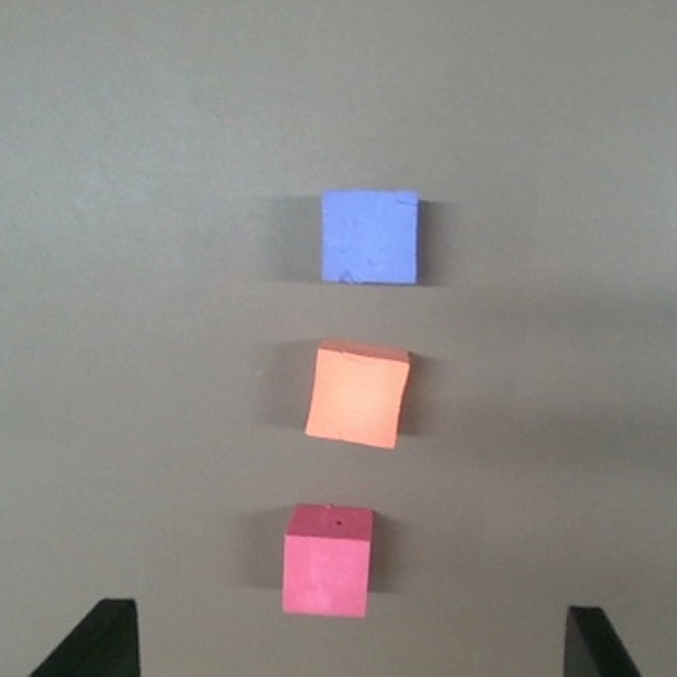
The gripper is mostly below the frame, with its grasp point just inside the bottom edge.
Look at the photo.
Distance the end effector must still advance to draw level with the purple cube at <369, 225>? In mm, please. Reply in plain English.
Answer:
The remaining forward travel before the fingers are even with the purple cube at <369, 225> is 317 millimeters.
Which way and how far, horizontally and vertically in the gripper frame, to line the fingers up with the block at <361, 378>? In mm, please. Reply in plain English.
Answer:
The in-plane displacement from the gripper axis to the block at <361, 378> amounts to 15 millimeters left and 29 millimeters up.
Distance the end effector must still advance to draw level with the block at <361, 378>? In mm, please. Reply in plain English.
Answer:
The remaining forward travel before the fingers are even with the block at <361, 378> is 331 millimeters.
